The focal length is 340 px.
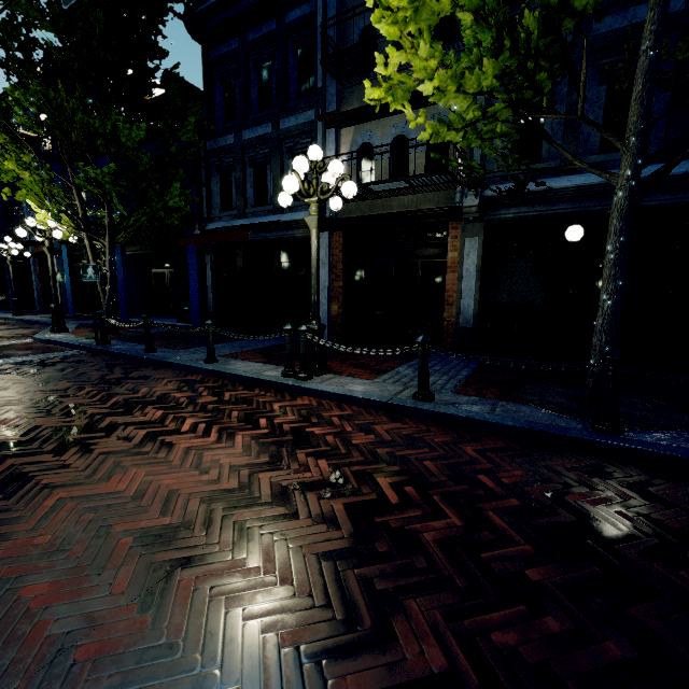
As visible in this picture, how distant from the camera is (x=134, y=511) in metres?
2.47

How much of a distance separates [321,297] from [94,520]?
324 inches

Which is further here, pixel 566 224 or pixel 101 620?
pixel 566 224

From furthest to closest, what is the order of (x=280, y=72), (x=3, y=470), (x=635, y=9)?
(x=280, y=72)
(x=635, y=9)
(x=3, y=470)

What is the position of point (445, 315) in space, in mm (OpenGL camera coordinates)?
(2493, 706, -8531)

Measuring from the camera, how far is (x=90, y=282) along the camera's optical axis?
8.30m

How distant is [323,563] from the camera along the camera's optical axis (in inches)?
79.7

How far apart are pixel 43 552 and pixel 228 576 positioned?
1185 millimetres

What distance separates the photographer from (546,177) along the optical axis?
725 centimetres

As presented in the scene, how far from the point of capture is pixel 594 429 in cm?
367

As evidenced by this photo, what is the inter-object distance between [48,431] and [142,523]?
7.98 feet

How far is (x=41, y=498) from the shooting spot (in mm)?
2607

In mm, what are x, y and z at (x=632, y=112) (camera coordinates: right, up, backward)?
(3303, 2661, -3951)

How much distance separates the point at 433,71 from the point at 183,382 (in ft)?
18.3

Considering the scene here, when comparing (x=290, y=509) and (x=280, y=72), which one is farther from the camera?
(x=280, y=72)

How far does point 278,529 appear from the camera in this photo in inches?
90.9

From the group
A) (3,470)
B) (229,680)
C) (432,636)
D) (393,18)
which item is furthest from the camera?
(393,18)

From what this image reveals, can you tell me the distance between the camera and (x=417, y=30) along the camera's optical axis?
138 inches

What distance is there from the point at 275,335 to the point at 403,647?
4.78 metres

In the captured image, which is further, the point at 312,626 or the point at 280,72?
the point at 280,72

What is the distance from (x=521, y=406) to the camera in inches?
174

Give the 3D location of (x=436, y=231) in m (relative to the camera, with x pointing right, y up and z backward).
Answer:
(2.29, 2.79, -8.55)

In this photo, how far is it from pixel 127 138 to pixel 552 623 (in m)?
11.2
